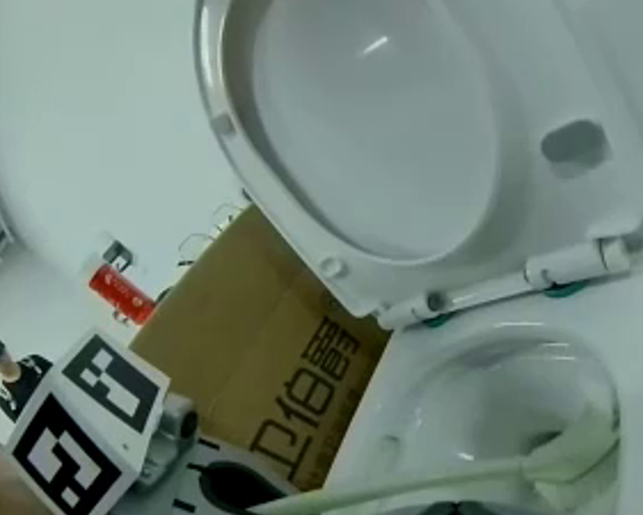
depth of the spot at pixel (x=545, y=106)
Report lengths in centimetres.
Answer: 18.2 centimetres
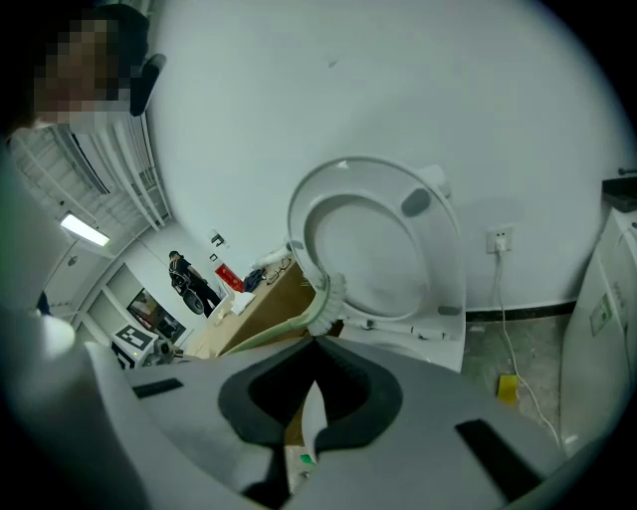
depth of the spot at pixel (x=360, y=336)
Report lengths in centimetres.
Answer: 42.1 centimetres
